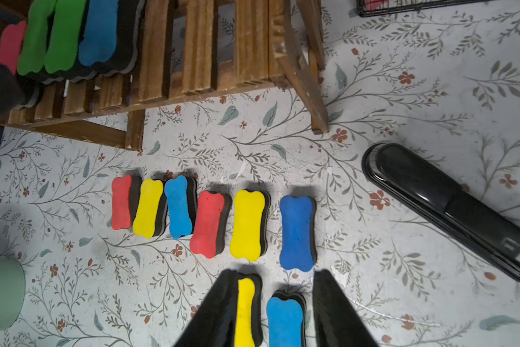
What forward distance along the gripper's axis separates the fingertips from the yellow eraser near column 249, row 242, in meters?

0.128 meters.

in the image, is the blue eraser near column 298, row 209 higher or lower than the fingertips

Higher.

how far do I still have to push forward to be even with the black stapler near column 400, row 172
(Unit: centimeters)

9.8 centimeters.

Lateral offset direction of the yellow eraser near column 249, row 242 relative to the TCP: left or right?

Left.

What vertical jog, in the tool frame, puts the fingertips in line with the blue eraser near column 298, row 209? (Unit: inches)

Down 3.1 inches.

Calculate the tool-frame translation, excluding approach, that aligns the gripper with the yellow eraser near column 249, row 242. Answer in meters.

Left 0.032 meters, down 0.118 meters.

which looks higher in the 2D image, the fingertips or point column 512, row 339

The fingertips.

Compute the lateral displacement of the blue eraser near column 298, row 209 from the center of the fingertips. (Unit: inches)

Right 0.8 inches.

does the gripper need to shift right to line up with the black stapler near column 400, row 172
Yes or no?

Yes.

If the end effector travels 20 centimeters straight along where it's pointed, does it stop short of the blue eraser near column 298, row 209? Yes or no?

No.

